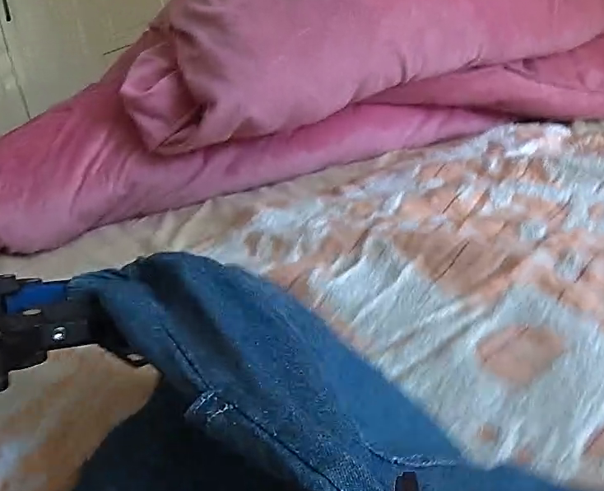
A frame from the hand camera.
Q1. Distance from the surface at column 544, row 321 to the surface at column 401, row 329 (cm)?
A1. 8.9 cm

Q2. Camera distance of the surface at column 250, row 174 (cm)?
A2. 60.2 cm

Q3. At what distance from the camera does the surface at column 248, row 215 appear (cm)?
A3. 49.5 cm

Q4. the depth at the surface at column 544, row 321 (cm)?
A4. 27.8 cm

